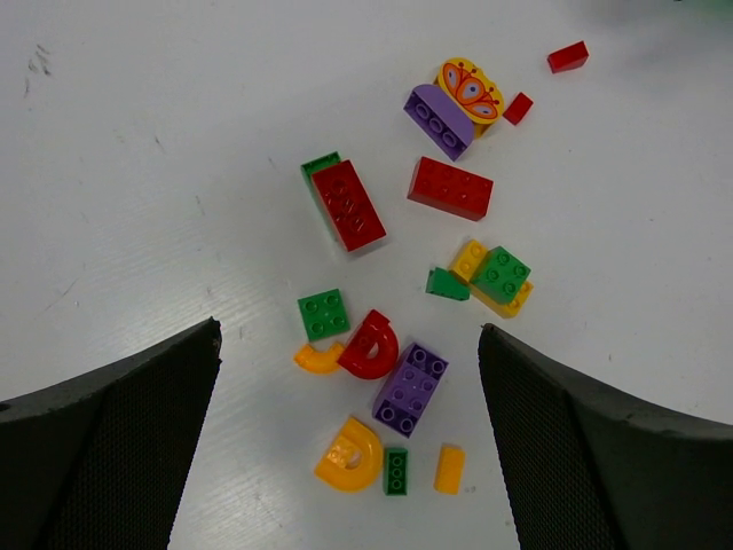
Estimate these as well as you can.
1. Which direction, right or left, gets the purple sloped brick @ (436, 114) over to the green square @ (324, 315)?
Left
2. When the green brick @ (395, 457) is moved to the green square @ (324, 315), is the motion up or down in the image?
Up
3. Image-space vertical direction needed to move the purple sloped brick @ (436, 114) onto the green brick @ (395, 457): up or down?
Down
